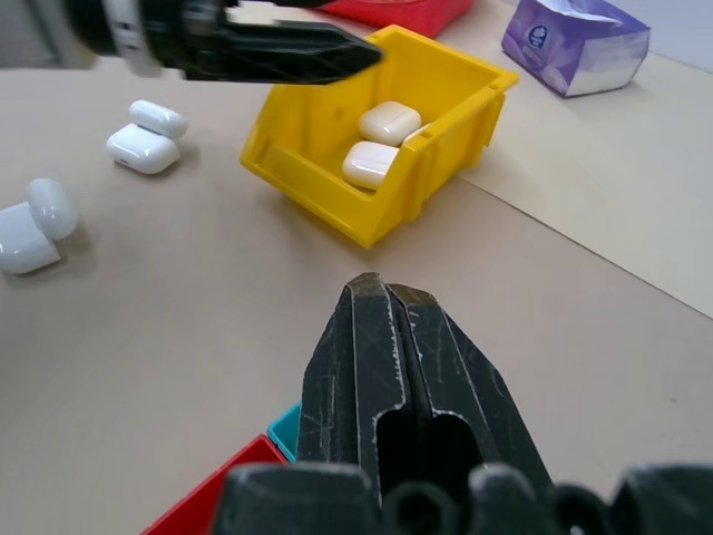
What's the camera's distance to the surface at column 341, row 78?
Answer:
Its depth is about 24.2 cm.
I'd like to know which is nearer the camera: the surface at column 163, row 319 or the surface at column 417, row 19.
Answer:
the surface at column 163, row 319
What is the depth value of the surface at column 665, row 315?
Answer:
28.4 cm from the camera.
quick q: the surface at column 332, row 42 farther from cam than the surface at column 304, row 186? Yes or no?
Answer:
no
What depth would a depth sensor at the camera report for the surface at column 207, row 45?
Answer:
Estimated at 21.1 cm.
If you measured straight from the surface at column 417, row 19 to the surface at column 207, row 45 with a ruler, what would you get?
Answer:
38.0 cm or so.
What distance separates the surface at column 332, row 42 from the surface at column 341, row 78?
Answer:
It's about 2.1 cm.
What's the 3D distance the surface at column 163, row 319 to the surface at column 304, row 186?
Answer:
It's about 11.9 cm.
